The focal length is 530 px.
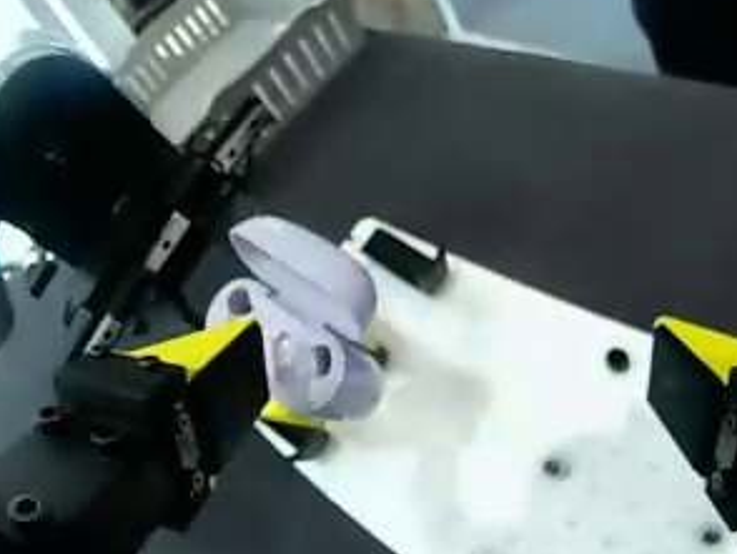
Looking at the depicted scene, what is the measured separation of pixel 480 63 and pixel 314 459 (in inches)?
12.63

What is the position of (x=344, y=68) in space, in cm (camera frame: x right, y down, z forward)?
(-2.7, -19.9, 48.9)

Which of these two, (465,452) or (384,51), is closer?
(465,452)

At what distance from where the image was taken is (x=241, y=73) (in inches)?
16.76

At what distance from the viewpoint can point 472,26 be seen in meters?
1.618

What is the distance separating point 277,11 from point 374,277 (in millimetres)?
436

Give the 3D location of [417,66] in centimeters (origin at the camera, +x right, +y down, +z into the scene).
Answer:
(4.0, -18.2, 43.5)

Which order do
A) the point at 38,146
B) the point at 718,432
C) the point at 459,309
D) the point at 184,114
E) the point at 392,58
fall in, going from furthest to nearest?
1. the point at 184,114
2. the point at 392,58
3. the point at 459,309
4. the point at 38,146
5. the point at 718,432

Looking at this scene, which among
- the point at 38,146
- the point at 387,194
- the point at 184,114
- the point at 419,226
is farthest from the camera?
the point at 184,114

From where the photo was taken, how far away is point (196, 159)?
0.205 meters

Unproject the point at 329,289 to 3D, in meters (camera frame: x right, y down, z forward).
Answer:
(-0.010, 0.003, 0.135)

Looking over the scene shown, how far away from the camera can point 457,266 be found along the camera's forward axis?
31.1 centimetres

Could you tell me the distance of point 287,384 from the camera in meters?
0.137

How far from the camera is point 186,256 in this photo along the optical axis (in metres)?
0.211

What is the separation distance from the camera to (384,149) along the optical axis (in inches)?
15.77

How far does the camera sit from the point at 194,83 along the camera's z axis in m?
0.649

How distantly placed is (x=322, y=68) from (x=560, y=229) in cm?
30.2

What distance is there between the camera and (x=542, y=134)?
332 millimetres

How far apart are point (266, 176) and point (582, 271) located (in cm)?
28.8

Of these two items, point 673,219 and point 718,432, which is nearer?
point 718,432

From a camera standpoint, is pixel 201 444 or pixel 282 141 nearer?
pixel 201 444

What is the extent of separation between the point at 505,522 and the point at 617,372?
9.1 cm
